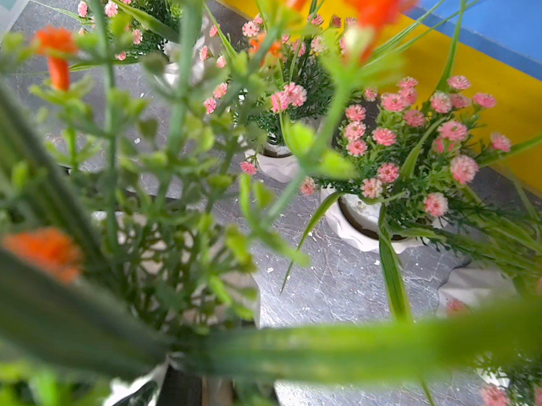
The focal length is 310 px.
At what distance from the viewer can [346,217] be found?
0.260m

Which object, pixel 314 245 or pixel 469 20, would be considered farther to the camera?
pixel 314 245

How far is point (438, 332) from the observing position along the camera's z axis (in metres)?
0.062

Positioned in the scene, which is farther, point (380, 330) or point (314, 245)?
point (314, 245)

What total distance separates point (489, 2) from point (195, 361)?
231 millimetres

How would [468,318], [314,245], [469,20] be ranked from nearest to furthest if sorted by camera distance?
1. [468,318]
2. [469,20]
3. [314,245]

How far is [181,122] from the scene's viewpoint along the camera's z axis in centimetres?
7.1

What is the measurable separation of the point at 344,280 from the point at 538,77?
0.204 m

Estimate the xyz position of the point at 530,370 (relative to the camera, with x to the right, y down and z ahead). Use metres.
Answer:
(0.112, 0.068, 0.173)

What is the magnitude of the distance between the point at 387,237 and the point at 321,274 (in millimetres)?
122

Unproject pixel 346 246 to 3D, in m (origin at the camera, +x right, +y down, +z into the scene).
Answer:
(0.070, 0.038, 0.333)

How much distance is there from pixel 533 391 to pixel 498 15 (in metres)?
0.176

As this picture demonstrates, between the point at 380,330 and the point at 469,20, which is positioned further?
the point at 469,20

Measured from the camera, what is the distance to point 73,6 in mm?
412

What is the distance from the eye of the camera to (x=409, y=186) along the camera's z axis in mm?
178

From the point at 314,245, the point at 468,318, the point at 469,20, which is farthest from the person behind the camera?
the point at 314,245

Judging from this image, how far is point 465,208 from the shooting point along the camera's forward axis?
18.0 centimetres

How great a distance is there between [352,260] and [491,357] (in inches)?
10.50

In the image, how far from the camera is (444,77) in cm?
18.8

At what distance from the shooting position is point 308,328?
2.82 inches

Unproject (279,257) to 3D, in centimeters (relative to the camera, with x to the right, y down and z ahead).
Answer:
(0.6, 5.1, 34.0)

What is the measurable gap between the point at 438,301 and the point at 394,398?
89 mm

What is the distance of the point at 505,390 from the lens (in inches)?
7.19
